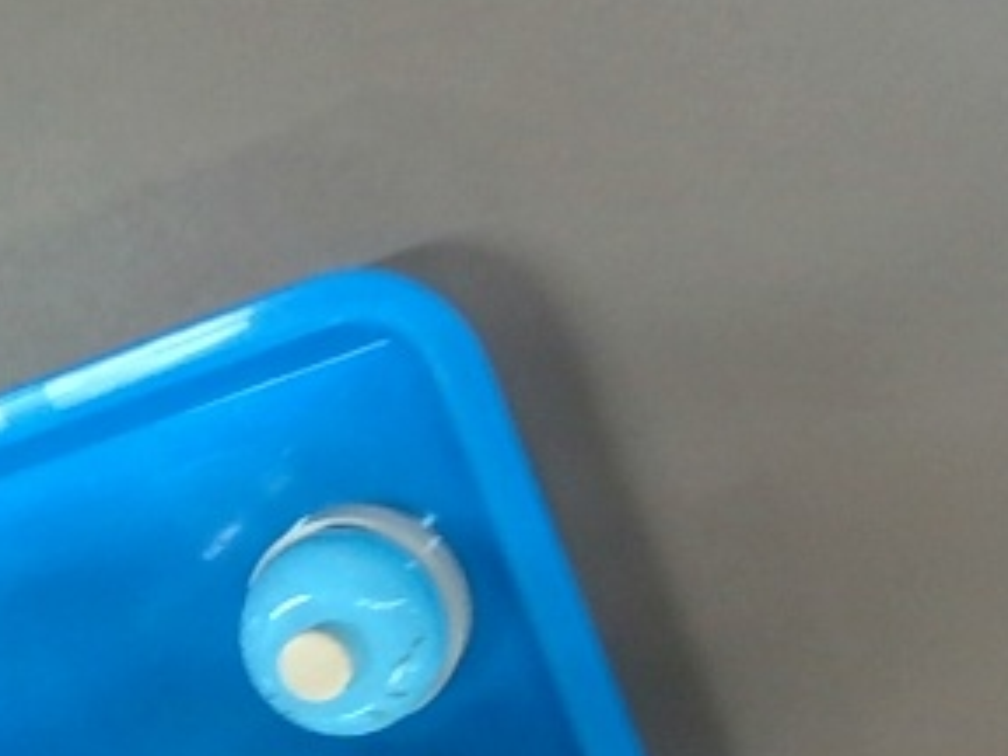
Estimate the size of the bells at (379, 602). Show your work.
True span ≈ 6.4 cm
Edges: (252, 682), (454, 556)
Span in the image = √((454 − 252)² + (682 − 556)²) = 238 px
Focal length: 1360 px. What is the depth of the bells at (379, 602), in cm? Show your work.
Distance = focal length × true span ÷ span in the image = 1360 × 6.4 ÷ 238 = 36.6 cm
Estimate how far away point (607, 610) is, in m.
0.397
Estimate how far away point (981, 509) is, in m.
0.379
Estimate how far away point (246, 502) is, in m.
0.400
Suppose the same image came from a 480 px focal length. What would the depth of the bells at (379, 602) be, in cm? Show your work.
Distance = focal length × true span ÷ span in the image = 480 × 6.4 ÷ 238 = 12.9 cm
